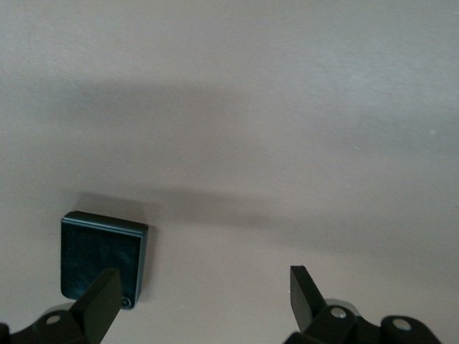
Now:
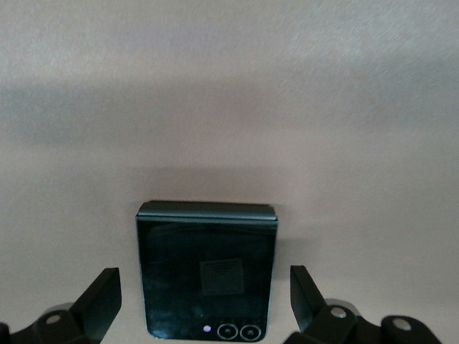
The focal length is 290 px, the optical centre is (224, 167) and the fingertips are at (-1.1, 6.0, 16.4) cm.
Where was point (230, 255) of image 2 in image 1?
[115, 251]
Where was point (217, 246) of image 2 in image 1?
[108, 244]
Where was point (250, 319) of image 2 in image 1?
[125, 294]
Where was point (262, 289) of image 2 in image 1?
[133, 274]
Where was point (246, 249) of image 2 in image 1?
[124, 249]
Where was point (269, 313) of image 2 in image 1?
[136, 290]
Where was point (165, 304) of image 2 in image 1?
[74, 277]
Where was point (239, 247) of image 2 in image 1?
[120, 247]
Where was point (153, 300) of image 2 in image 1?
[66, 273]
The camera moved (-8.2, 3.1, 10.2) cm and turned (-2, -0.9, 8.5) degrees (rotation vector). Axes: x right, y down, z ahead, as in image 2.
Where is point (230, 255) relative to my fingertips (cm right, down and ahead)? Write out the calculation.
In image 1: (115, 251)
Lens distortion: small
Without the rotation = (115, 251) rotated by (2, 0.9, -8.5) degrees = (134, 254)
Parallax in x = 134 − 230 = -96 px
Pixels from centre = 134 − 224 = -90 px
Depth = (focal length × move right − pixels from centre × move ahead) / parallax = (290 × (-8.2) − (-90) × 10.2) / (-96) = (-2378 − (-918)) / (-96) = -1460 / (-96) = 15.2 cm
Right of the camera = (x − centre x) × depth / focal length = (230 − 224) × 15.2 / 290 = 0.3 cm
Down from the camera = (y − centre y) × depth / focal length = (255 − 167) × 15.2 / 290 = 4.6 cm
From the fingertips = (right, down, depth) − fingertips = (0.3, 4.6, 15.2) − (-1.1, 6.0, 16.4) = (1.4, -1.4, -1.2) cm
Would the fingertips close on that exact spot? maybe
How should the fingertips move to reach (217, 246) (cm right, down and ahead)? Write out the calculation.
In image 1: (108, 244)
Lens distortion: small
Without the rotation = (108, 244) rotated by (2, 0.9, -8.5) degrees = (126, 249)
Parallax in x = 126 − 217 = -91 px
Pixels from centre = 126 − 224 = -98 px
Depth = (focal length × move right − pixels from centre × move ahead) / parallax = (290 × (-8.2) − (-98) × 10.2) / (-91) = (-2378 − (-999.6)) / (-91) = -1378.4 / (-91) = 15.1 cm
Right of the camera = (x − centre x) × depth / focal length = (217 − 224) × 15.1 / 290 = -0.4 cm
Down from the camera = (y − centre y) × depth / focal length = (246 − 167) × 15.1 / 290 = 4.1 cm
From the fingertips = (right, down, depth) − fingertips = (-0.4, 4.1, 15.1) − (-1.1, 6.0, 16.4) = (0.7, -1.9, -1.3) cm
Would the fingertips close on that exact spot? no
